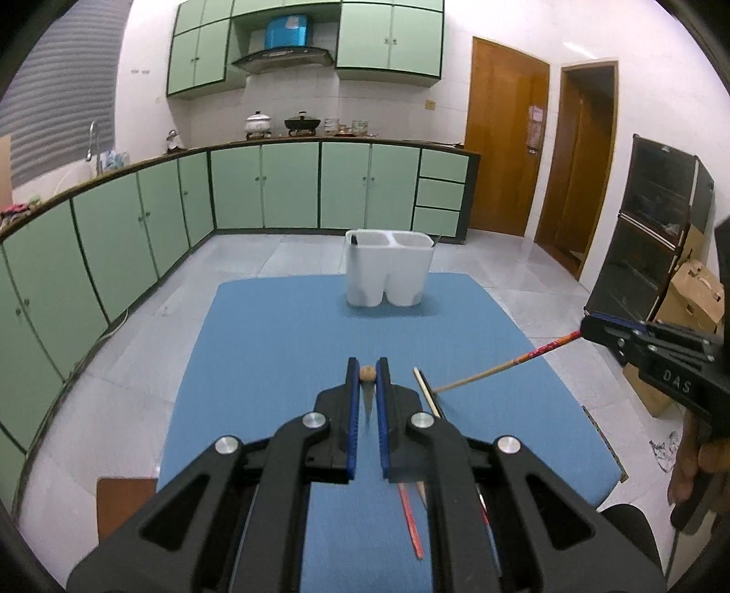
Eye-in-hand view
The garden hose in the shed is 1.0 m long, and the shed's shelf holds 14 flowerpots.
**Estimate the distance between the camera and the surface at (539, 164). Give it in feet. No need to be exact. Leave out the unit.**
7

**How far does the surface at (584, 348) lie from the point of view of this shot? Give it in feet. No need to be exact. Leave out the unit.**
4

**What's the depth of the surface at (236, 387) in this frame? Give it in feet. No need to be exact. Leave out the unit.**
1

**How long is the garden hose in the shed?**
The garden hose is 1.0 m long.

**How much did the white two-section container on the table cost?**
I can't tell its price from the photo.

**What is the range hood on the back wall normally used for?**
It is used to draw away smoke, steam and smells from cooking.

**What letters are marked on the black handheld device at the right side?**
DAS

